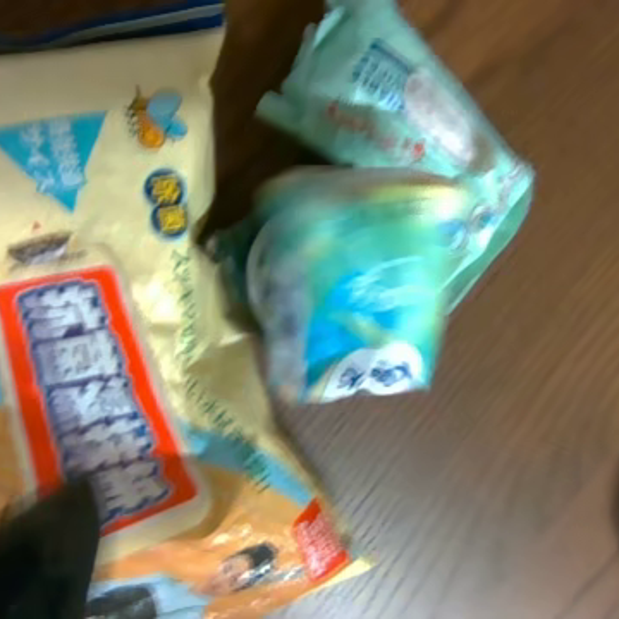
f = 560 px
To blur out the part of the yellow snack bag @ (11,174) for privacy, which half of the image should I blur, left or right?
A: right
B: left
B
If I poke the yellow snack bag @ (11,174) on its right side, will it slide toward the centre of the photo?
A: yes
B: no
B
